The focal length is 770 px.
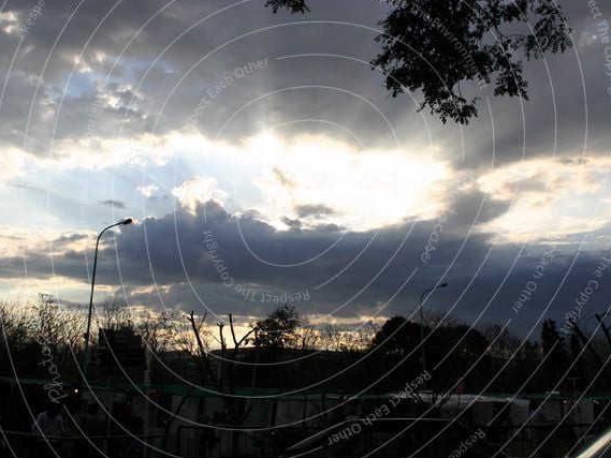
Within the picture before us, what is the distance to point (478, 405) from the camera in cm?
3746

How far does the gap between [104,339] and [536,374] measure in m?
47.4

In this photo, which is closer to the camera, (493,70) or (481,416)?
(493,70)

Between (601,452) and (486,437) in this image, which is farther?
(486,437)

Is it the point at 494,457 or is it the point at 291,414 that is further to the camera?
the point at 291,414

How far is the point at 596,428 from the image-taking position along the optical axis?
20.8 meters

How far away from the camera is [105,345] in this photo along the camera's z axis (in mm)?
16989

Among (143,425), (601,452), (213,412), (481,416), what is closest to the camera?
(601,452)

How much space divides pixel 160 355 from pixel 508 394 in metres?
22.9

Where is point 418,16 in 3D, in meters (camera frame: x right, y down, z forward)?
(1.79, -3.37, 12.21)

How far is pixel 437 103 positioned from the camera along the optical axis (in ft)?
41.1

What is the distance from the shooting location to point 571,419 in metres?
42.7

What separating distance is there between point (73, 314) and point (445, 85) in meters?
43.3

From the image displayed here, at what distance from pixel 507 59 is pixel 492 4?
0.89m

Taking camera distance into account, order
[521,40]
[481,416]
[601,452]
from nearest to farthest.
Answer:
1. [601,452]
2. [521,40]
3. [481,416]

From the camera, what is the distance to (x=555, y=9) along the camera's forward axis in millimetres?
12141

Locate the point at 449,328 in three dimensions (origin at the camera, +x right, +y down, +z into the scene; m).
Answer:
(7.73, 5.37, 41.60)

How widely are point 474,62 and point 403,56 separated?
1130 mm

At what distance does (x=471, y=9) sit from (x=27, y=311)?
48.7 meters

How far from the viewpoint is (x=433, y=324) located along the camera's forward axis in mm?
36992

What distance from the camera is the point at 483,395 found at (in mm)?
40934

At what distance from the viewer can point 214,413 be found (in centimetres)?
3173

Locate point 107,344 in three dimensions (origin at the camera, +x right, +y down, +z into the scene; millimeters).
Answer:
(-3932, 2307, 15377)
